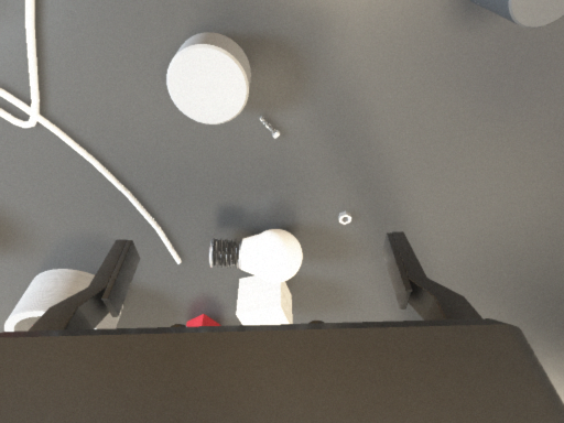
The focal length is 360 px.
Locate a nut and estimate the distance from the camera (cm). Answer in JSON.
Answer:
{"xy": [345, 219], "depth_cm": 30.8}

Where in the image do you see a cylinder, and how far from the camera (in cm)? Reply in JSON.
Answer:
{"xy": [209, 78], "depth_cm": 20.3}

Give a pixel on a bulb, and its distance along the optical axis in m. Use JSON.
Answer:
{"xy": [260, 255], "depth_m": 0.287}

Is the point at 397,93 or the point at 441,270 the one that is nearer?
the point at 397,93

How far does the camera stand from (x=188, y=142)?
0.259 metres

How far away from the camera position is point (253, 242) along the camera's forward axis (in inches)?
11.53

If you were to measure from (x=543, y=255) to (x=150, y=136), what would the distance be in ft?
1.216

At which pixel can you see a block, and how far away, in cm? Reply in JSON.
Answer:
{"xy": [263, 302], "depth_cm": 33.0}

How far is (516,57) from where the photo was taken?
223 millimetres

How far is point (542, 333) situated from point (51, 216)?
0.553 metres

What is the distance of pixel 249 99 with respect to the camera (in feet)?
0.783

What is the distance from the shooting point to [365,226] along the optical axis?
31.6cm

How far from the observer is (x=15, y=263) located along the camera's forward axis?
0.343 metres

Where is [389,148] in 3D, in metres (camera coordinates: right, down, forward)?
(0.080, -0.047, 0.264)

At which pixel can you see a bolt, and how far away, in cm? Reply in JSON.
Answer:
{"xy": [270, 128], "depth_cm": 24.8}

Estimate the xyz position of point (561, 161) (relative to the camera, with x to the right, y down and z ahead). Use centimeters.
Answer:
(21.5, -3.9, 27.4)

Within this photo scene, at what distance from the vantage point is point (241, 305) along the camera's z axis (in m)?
0.335

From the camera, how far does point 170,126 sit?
0.251 meters

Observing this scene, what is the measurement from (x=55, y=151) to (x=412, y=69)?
25.7cm

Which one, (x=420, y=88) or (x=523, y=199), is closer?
(x=420, y=88)

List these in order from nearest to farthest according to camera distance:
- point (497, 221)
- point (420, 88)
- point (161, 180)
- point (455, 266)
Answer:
1. point (420, 88)
2. point (161, 180)
3. point (497, 221)
4. point (455, 266)

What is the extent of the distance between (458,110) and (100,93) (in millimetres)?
242
